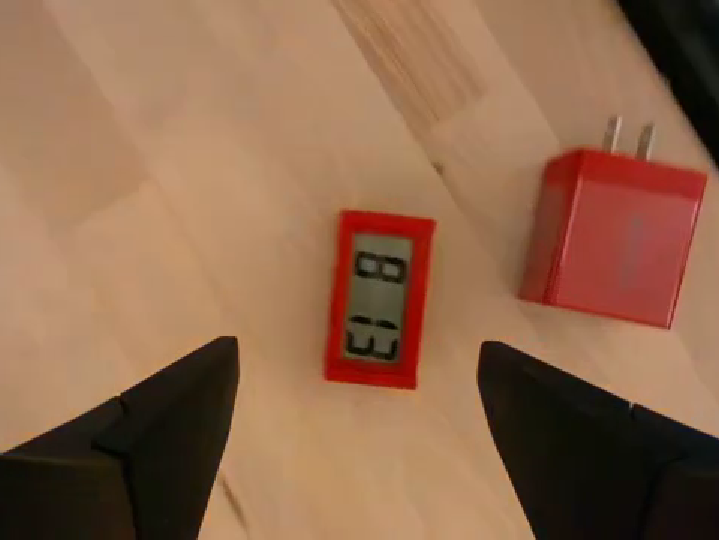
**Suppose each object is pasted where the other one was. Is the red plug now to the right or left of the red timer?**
left

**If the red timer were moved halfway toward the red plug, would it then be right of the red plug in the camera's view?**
no

